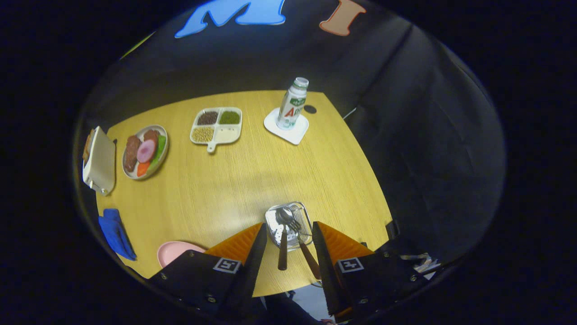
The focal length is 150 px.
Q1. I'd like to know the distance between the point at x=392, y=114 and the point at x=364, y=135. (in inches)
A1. About 9.5 in.

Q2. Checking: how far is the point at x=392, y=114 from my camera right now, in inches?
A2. About 22.8 in.

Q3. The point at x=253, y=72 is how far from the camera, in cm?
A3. About 43.0 cm.

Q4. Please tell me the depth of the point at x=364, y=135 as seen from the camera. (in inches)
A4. About 31.0 in.

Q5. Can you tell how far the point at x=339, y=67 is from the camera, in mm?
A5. About 478 mm.

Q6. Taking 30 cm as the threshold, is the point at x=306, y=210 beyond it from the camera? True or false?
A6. True.

